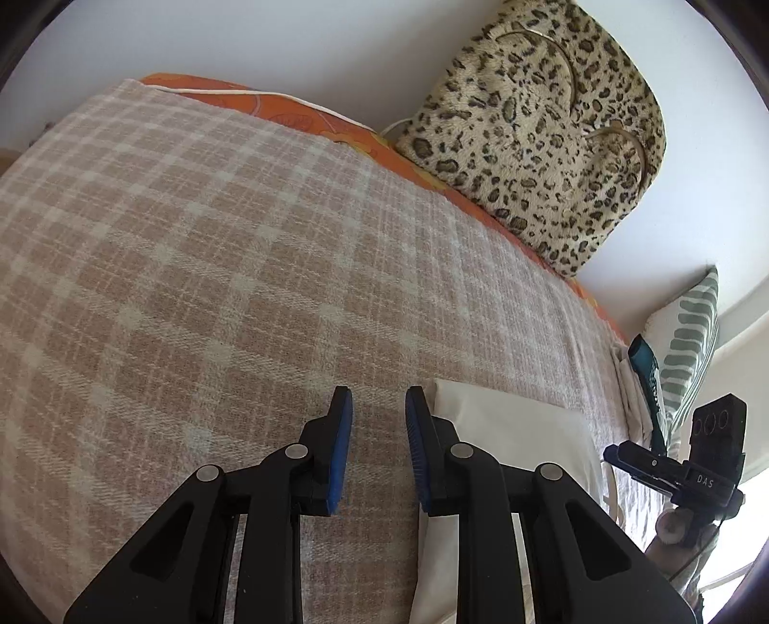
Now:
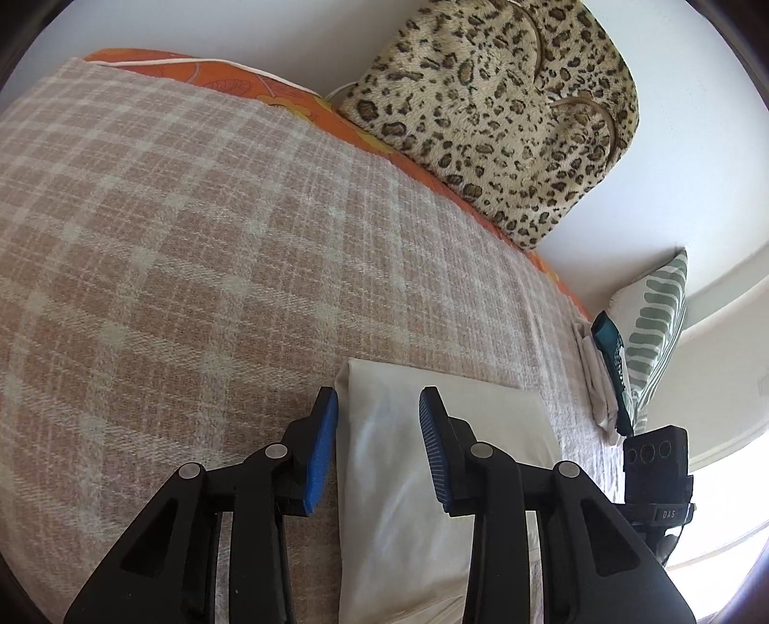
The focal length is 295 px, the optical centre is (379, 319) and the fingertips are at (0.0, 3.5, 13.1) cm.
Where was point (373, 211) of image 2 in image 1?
[438, 247]
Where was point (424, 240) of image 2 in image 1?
[481, 273]
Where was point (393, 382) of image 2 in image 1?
[449, 397]
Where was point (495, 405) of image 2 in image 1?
[546, 422]
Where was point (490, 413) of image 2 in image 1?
[542, 428]
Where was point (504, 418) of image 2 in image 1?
[555, 436]
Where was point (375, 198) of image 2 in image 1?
[438, 235]
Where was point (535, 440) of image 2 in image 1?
[582, 458]
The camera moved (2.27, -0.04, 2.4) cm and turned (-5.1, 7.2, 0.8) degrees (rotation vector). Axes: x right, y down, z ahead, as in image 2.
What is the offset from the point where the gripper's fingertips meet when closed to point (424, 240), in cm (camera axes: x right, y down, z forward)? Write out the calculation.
In image 1: (481, 273)
Lens distortion: too large to triangulate
Depth ~ 23.8 cm
Right of the camera ~ 3.7 cm
Down from the camera ~ -6.6 cm
Offset = (right, down, depth) - fingertips = (3.7, -6.6, 23.8) - (0.0, 3.5, 13.1) = (3.7, -10.1, 10.7) cm
Between the fingers? no
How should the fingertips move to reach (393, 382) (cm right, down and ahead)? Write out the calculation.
In image 1: (449, 397)
Lens distortion: too large to triangulate
Depth ~ 14.0 cm
Right of the camera = (x - centre x) * depth / focal length = (393 - 379) * 14.0 / 295 = 0.7 cm
Down from the camera = (y - centre y) * depth / focal length = (382 - 319) * 14.0 / 295 = 3.0 cm
Offset = (right, down, depth) - fingertips = (0.7, 3.0, 14.0) - (0.0, 3.5, 13.1) = (0.7, -0.5, 0.9) cm
Between the fingers? maybe
